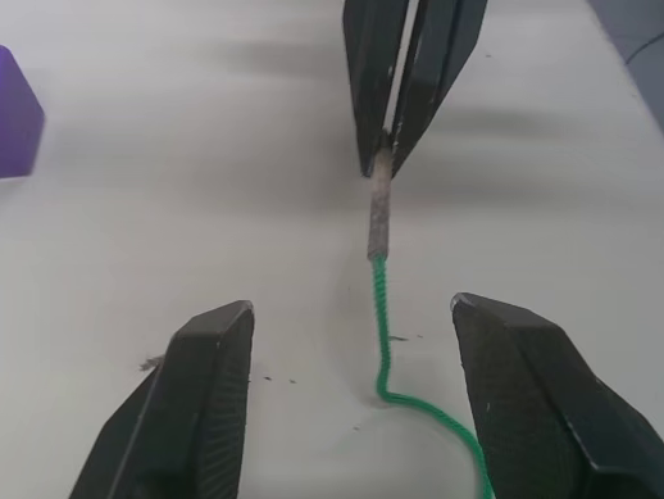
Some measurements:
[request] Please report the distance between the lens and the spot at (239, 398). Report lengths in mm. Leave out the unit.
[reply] 79
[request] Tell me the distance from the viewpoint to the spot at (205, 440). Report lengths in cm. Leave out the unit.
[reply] 6.1
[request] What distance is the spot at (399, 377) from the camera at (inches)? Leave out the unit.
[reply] 4.8
